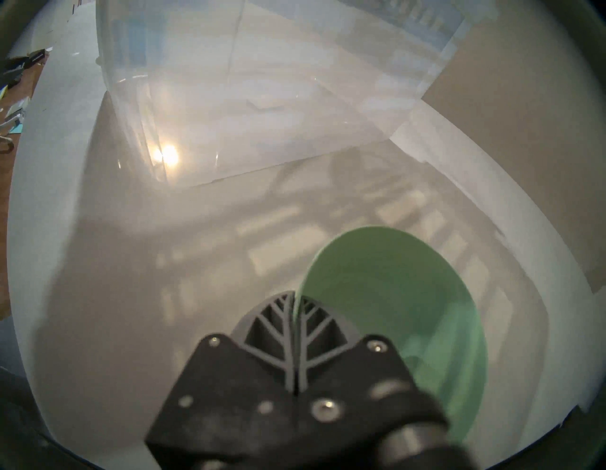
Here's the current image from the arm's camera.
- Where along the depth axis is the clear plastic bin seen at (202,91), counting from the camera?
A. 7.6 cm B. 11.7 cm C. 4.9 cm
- B.
